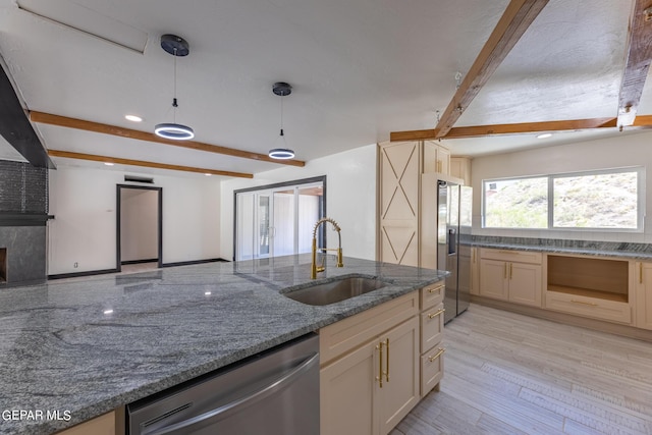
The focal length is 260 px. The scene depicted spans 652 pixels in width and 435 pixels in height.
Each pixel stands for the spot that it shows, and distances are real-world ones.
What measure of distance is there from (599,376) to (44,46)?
4.89 metres

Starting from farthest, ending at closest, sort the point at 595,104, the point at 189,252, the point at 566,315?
the point at 189,252, the point at 566,315, the point at 595,104

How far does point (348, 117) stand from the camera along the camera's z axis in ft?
9.45

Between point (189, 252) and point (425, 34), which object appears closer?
point (425, 34)

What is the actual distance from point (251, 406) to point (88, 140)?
14.7ft

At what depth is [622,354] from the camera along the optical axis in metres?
2.67

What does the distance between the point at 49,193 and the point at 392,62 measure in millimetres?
6800

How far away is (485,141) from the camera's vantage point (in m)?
3.61

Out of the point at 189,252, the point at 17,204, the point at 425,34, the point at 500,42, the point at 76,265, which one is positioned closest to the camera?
the point at 500,42

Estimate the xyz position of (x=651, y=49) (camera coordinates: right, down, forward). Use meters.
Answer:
(1.60, -0.83, 1.29)

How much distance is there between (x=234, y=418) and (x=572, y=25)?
250 cm

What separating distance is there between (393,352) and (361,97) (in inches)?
81.6

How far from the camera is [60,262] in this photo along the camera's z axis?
17.7 feet

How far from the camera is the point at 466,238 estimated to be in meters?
3.71

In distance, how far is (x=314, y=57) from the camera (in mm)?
1797

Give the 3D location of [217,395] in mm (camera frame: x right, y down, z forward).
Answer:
(-356, 586, 863)

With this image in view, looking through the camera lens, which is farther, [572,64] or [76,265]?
[76,265]

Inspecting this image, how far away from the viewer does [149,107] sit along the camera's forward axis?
2.59m

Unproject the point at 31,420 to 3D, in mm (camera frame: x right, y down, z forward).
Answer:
(-664, 456, 592)

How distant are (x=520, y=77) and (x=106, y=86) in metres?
3.30

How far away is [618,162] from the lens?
3.46 m

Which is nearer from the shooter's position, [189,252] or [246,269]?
[246,269]

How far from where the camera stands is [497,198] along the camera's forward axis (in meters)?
4.52
